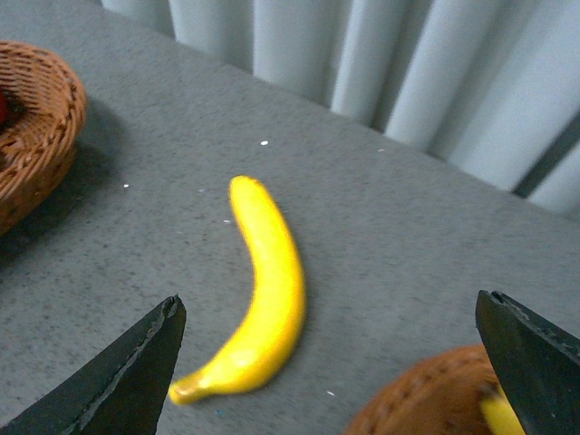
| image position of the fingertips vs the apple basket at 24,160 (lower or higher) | lower |
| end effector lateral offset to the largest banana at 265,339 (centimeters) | left by 2.5 |
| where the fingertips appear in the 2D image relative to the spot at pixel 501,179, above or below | below |
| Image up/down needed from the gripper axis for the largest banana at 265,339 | down |
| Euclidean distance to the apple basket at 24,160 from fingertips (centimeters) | 29.0 |
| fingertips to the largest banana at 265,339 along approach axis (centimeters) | 8.9 |
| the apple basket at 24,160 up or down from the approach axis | down |
